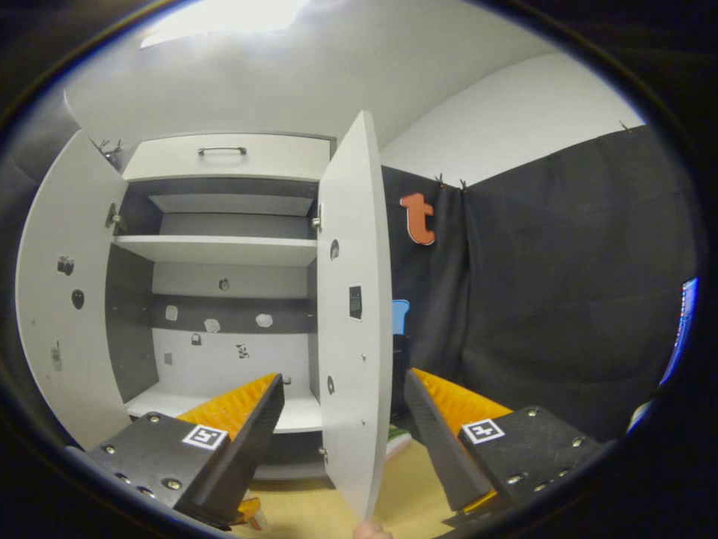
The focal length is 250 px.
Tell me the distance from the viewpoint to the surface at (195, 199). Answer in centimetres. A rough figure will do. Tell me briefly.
Seen from the camera, the surface at (195, 199) lies at a depth of 49 centimetres.
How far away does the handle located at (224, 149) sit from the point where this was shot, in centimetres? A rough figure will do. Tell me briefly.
Looking through the camera, the handle located at (224, 149) is about 41 centimetres away.
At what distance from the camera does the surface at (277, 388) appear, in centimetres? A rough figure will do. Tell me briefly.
Looking through the camera, the surface at (277, 388) is about 13 centimetres away.
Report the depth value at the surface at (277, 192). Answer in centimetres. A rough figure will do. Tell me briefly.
Relative to the camera, the surface at (277, 192) sits at a depth of 52 centimetres.
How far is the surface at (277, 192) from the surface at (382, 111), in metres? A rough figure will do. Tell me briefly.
The Euclidean distance from the surface at (277, 192) to the surface at (382, 111) measures 1.90 metres.
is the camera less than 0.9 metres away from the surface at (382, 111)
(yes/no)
no
